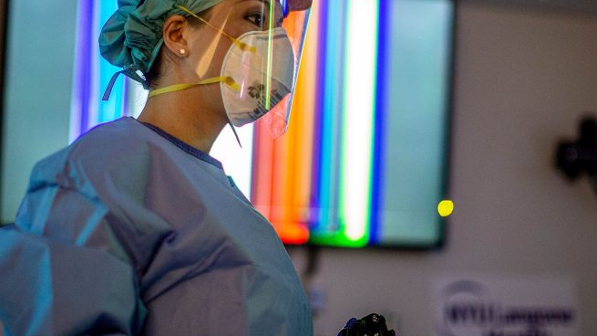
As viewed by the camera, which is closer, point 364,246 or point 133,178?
point 133,178

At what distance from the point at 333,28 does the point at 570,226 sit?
1.13 metres

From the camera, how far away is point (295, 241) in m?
2.32

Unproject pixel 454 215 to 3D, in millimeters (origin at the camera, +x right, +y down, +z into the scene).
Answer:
(527, 162, 2632)

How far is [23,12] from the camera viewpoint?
7.00ft

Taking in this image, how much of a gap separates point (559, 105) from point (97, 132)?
6.90ft

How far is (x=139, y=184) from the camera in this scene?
1.02 meters

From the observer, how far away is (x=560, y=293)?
8.88 feet

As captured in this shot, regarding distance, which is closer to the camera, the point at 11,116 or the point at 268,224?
the point at 268,224

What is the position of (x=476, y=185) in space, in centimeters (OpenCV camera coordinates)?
(61, 6, 266)

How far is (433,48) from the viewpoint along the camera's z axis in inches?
96.7

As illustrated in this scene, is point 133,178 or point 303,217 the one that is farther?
point 303,217

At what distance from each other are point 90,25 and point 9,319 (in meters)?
1.39

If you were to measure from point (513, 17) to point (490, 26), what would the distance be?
0.10 metres

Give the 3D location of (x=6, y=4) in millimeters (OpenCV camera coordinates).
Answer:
(-804, -451, 2122)

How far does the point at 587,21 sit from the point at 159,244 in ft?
7.51

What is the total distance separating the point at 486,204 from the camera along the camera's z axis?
2.67 metres

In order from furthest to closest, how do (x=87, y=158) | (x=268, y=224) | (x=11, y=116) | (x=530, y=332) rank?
(x=530, y=332) > (x=11, y=116) > (x=268, y=224) > (x=87, y=158)

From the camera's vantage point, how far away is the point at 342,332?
48.9 inches

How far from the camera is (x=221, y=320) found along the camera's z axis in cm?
100

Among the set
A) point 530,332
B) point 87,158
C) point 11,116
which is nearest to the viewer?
point 87,158

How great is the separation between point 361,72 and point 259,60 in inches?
47.7

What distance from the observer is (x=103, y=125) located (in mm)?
1087
